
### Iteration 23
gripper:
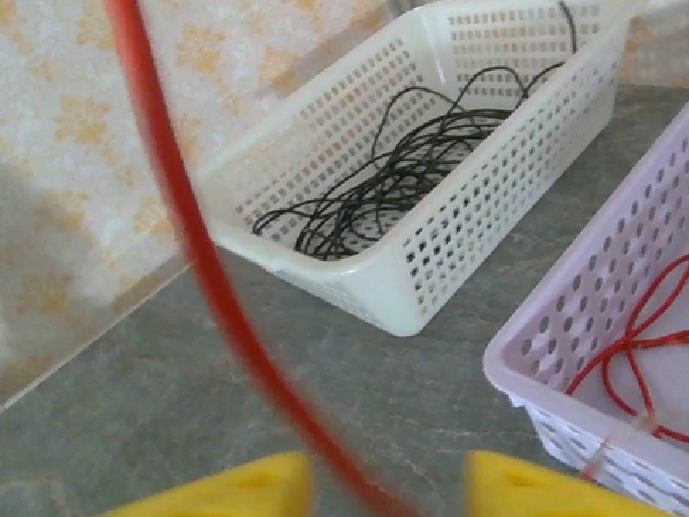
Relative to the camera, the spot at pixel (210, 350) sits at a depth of 465 mm.

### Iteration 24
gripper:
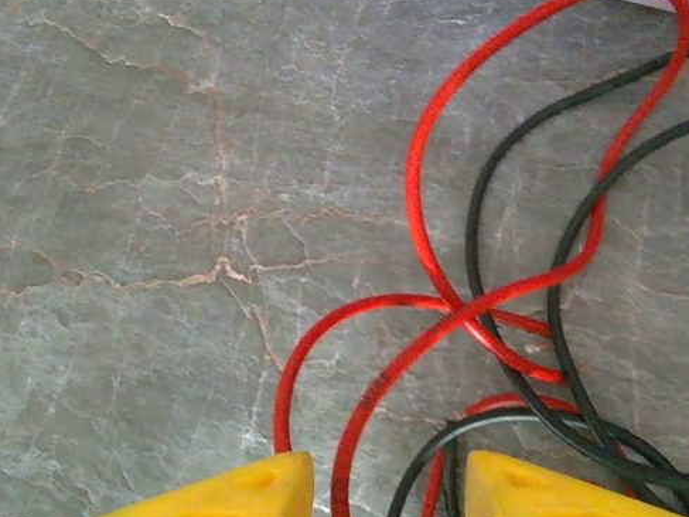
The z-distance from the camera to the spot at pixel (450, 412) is 144 mm.

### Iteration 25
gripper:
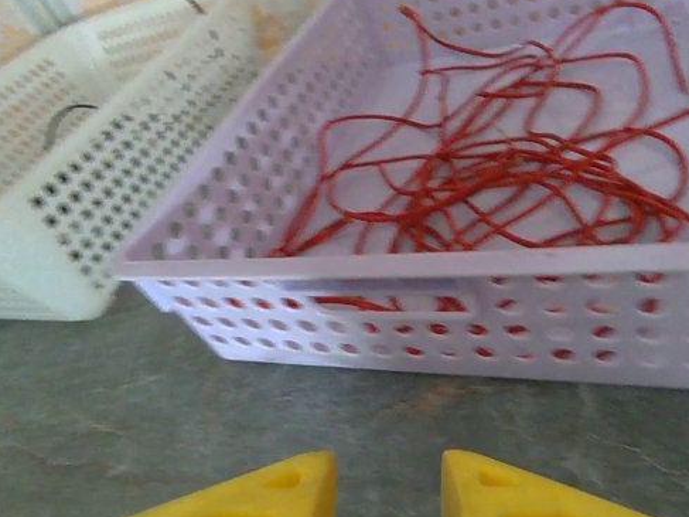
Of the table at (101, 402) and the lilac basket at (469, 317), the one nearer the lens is the lilac basket.
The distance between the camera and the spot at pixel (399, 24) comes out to 455 mm.

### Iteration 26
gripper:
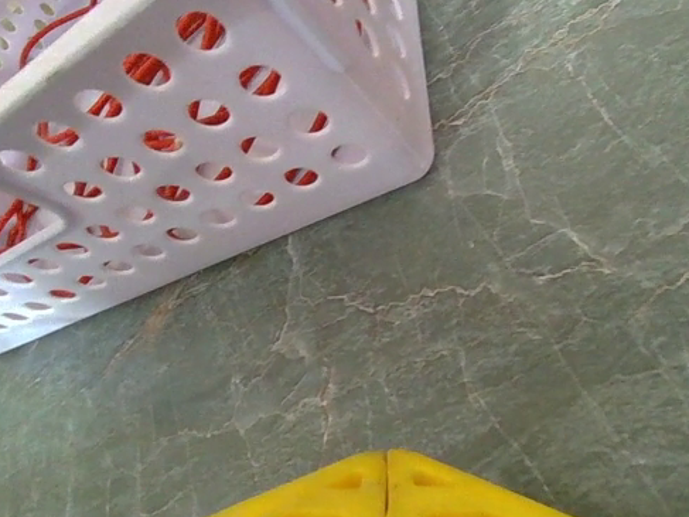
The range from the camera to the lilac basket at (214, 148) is 127 mm.
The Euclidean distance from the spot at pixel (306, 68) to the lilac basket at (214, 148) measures 32 mm.
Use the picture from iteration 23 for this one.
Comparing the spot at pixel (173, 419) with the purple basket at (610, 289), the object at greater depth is the spot at pixel (173, 419).
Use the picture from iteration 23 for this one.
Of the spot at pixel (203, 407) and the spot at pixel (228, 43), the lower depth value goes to the spot at pixel (203, 407).
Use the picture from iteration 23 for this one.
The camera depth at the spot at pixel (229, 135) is 659 mm.
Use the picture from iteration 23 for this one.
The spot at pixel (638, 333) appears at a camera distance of 290 mm.
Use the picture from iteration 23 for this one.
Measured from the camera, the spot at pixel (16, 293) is 595 mm away.
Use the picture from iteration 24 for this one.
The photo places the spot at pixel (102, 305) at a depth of 191 mm.
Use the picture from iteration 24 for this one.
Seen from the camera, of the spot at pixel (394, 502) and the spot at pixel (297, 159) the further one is the spot at pixel (297, 159).
